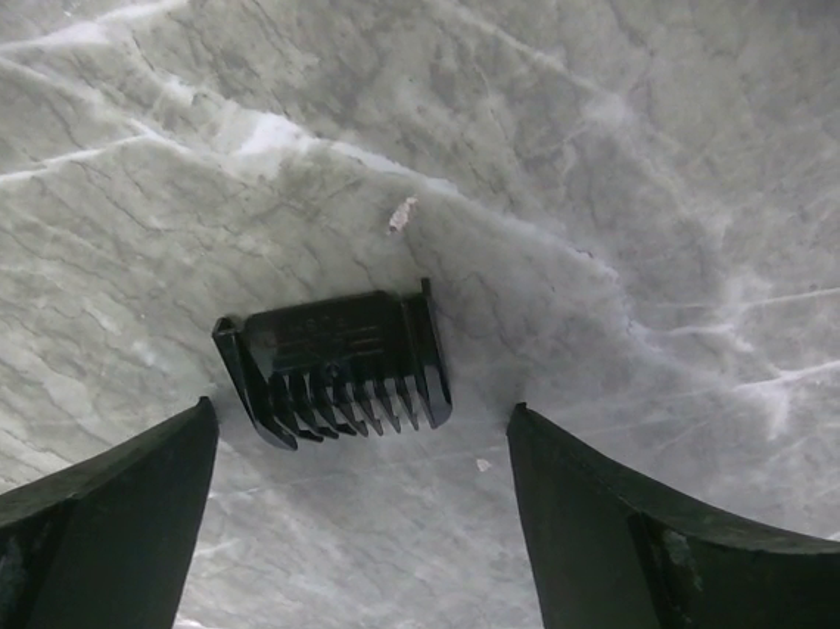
Q1. How far are the tips of the gripper jaws from the black comb guard at (x=320, y=369) in cm?
A1. 2.2 centimeters

